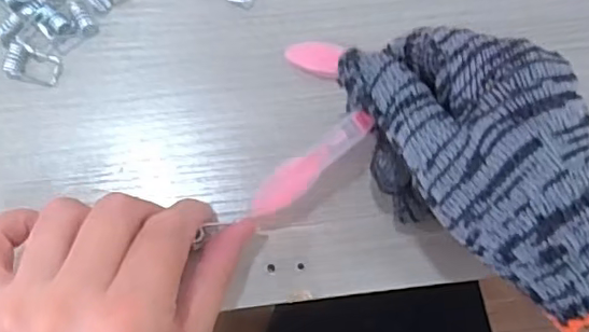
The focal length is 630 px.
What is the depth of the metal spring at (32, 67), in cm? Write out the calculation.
Edge pixels: (4, 55), (60, 78)
True size: about 2.7 cm
Size in pixels = sqrt((60 - 4)^2 + (78 - 55)^2) = 61 px
Depth = focal length * true size / size in pixels = 630 * 2.7 / 61 = 27.9 cm
